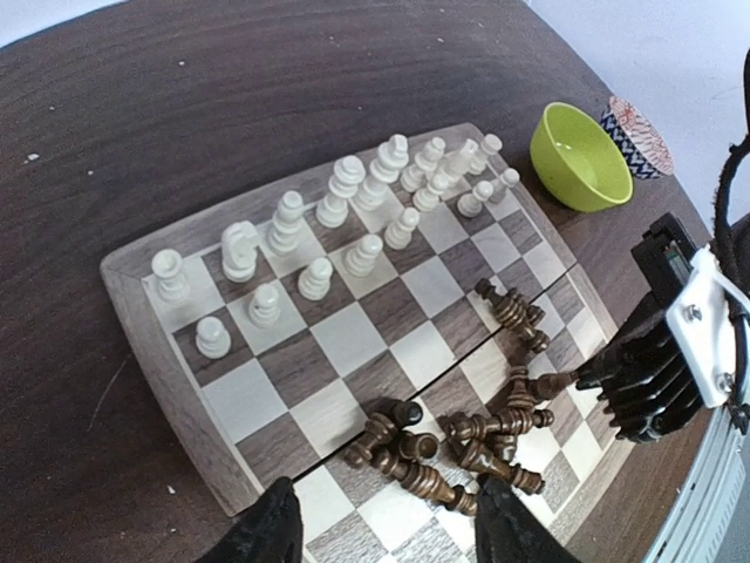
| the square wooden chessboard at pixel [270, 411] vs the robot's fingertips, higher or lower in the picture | higher |
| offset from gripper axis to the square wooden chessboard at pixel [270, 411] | left: 5.6 cm and down: 3.5 cm |
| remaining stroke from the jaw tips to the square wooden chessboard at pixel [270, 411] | 7.2 cm |
